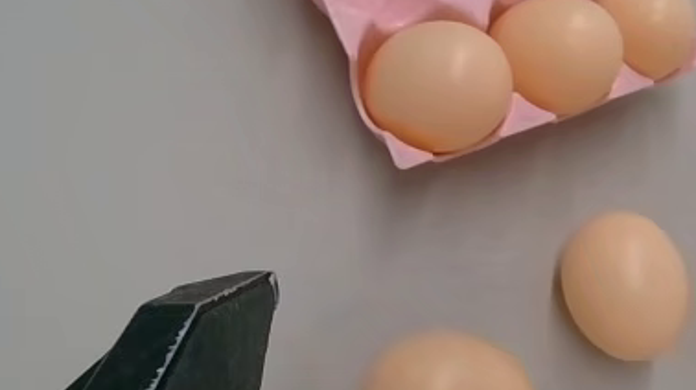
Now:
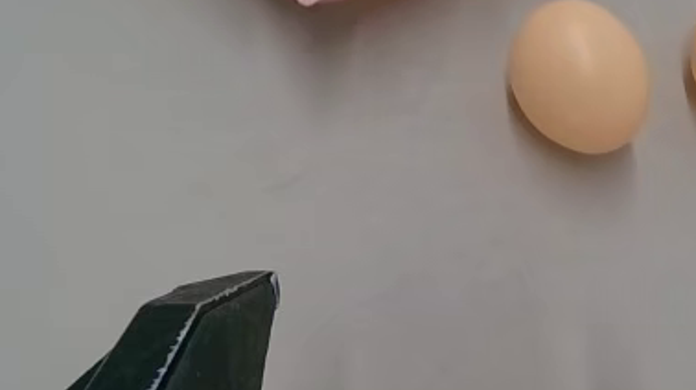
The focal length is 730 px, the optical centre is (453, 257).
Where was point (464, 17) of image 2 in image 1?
[533, 196]
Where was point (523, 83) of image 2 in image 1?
[572, 279]
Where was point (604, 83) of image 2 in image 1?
[647, 302]
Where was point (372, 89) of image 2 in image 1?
[435, 244]
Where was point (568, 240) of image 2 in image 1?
out of view
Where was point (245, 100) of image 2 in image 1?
[319, 227]
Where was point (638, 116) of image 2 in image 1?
[669, 338]
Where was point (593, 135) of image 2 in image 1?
[625, 344]
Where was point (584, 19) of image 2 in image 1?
[643, 237]
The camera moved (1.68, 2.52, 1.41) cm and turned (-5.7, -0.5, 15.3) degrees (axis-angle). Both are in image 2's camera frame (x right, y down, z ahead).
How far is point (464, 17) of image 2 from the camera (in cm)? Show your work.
In image 1: (533, 196)
Lens distortion: small
Corrected for the turn = (533, 196) rotated by (5.7, 0.5, -15.3) degrees = (512, 103)
Shift in y = 103 − 17 = 86 px
Pixels from centre = 103 − 257 = -154 px
Depth = (focal length × move down − pixels from centre × move ahead) / shift = (730 × 2.52 − (-154) × 1.41) / 86 = (1839.6 − (-217.14)) / 86 = 2056.74 / 86 = 23.9 cm
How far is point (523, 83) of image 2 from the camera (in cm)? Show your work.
In image 1: (572, 279)
Lens distortion: small
Corrected for the turn = (572, 279) rotated by (5.7, 0.5, -15.3) degrees = (571, 174)
Shift in y = 174 − 83 = 91 px
Pixels from centre = 174 − 257 = -83 px
Depth = (focal length × move down − pixels from centre × move ahead) / shift = (730 × 2.52 − (-83) × 1.41) / 91 = (1839.6 − (-117.03)) / 91 = 1956.63 / 91 = 21.5 cm
